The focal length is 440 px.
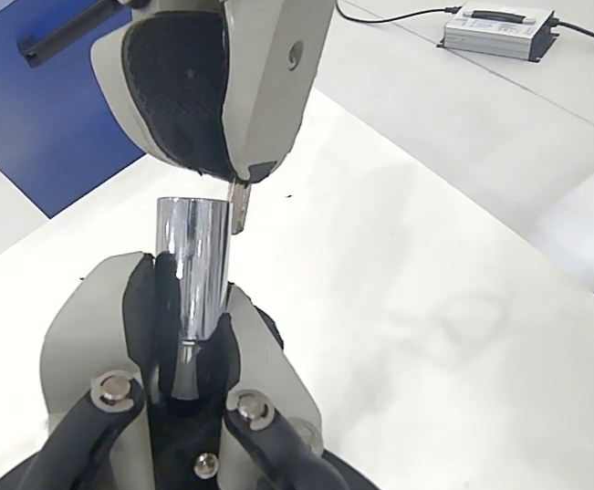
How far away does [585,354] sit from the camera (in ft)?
1.070

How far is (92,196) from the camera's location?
56.7cm

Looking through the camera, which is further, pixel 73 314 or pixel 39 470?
pixel 73 314

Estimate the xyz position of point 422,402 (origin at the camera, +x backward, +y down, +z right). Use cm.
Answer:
(-32.7, 11.2, 8.9)

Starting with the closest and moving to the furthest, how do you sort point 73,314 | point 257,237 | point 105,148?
point 73,314
point 257,237
point 105,148

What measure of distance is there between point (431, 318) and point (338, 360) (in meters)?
0.076

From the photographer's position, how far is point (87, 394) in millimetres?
81

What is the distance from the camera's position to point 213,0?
110 mm

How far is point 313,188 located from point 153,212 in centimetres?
19.1

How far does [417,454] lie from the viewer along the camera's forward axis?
12.08 inches

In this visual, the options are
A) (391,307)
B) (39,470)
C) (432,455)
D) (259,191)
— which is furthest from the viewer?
(259,191)

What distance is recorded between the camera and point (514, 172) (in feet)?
4.000

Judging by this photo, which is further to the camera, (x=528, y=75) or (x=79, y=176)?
(x=528, y=75)

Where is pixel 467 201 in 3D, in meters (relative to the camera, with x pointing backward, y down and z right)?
(-0.420, -0.036, 0.142)

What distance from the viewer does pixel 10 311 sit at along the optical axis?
0.477 metres

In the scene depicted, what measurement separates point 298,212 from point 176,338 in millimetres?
354

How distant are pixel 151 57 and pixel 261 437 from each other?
0.087m

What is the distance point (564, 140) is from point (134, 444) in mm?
1368

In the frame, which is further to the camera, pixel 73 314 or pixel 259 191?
pixel 259 191

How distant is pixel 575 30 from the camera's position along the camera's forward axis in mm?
1449

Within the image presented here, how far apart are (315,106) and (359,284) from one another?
0.247 metres

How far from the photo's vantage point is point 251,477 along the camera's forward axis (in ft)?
0.271

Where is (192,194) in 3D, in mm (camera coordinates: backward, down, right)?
(-517, -61, -123)
